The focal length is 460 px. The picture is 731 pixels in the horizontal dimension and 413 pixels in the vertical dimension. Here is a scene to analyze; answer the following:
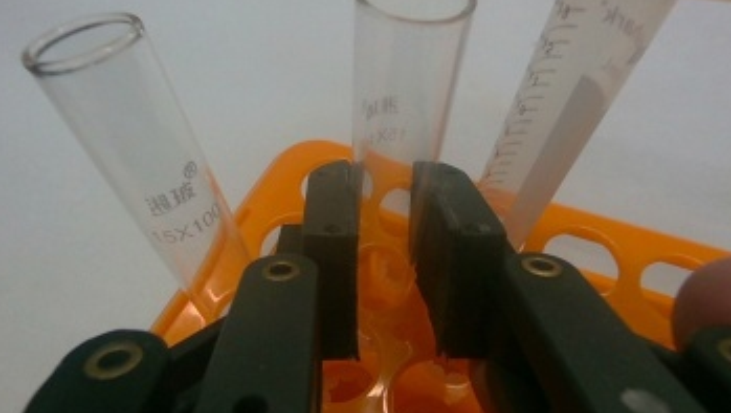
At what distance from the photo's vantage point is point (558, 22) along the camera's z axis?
0.08 m

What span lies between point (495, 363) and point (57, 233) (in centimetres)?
18.0

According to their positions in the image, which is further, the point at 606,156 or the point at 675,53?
the point at 675,53

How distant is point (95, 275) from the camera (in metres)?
0.17

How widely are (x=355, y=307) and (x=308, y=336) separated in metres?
0.02

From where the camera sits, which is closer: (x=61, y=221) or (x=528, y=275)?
(x=528, y=275)

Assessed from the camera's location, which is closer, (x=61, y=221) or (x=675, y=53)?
(x=61, y=221)

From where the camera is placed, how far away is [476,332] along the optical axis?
3.20 inches

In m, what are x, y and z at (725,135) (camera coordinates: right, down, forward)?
(0.157, -0.031, 0.202)

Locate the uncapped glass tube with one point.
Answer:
[409, 70]

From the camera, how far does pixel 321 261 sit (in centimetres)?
7.6

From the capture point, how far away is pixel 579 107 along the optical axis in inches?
3.24

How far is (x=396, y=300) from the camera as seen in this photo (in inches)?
3.65

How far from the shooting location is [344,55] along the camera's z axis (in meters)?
0.25

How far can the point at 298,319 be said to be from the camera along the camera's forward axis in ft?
0.20

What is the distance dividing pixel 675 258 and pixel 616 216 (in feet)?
0.22

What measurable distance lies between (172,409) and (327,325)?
0.091ft

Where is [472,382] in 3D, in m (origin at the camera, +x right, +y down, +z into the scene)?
(0.019, 0.032, 0.082)
